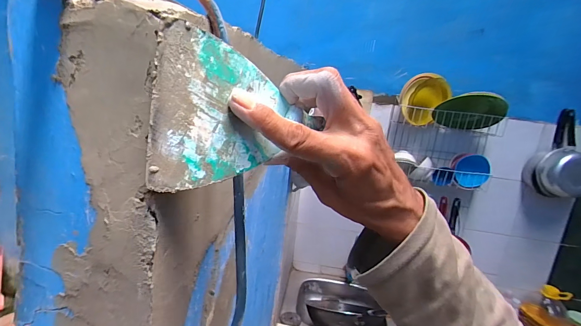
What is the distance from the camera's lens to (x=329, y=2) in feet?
4.27

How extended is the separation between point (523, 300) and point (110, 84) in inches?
70.37

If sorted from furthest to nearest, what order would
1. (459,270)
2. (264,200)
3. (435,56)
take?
(435,56) > (264,200) > (459,270)

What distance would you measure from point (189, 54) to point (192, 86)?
0.058 feet

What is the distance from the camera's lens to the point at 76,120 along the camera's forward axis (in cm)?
18.1

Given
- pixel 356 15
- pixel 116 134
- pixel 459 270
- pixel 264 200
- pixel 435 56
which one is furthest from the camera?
pixel 435 56

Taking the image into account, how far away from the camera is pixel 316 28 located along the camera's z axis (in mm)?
1355

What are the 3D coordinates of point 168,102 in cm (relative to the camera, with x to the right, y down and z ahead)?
(-6.8, -3.4, 17.6)

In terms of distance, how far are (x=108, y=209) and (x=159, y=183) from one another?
36 millimetres

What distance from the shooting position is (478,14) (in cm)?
131.8

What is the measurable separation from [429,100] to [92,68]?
1304 millimetres

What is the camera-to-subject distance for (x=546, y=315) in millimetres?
1287

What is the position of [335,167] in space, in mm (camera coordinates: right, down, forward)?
(30, 3, 212)

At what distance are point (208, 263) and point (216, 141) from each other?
0.14 metres

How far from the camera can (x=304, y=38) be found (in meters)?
1.38

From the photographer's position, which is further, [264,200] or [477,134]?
[477,134]

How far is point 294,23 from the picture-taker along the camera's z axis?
54.58 inches

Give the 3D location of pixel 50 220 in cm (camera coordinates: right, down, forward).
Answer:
(-14.8, 3.6, 19.5)

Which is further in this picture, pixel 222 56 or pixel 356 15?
pixel 356 15

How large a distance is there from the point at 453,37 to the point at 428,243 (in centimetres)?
142.1

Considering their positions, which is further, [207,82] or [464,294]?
[464,294]

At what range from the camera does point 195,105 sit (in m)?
0.19

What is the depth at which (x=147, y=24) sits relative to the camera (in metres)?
0.17
